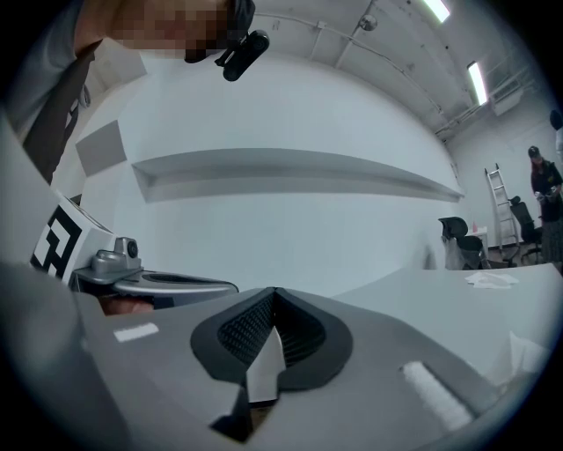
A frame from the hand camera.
For this image, determine the depth of point 254,148. Report lengths in millimeters. Format: JSON
Answer: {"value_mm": 533}
What depth would a depth sensor at the camera report for point 363,146? Report lengths in millimeters. Format: JSON
Answer: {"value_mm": 679}
I'd like the distance from the camera to point 234,120. Report lengths in millimeters. Format: JSON
Answer: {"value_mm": 540}
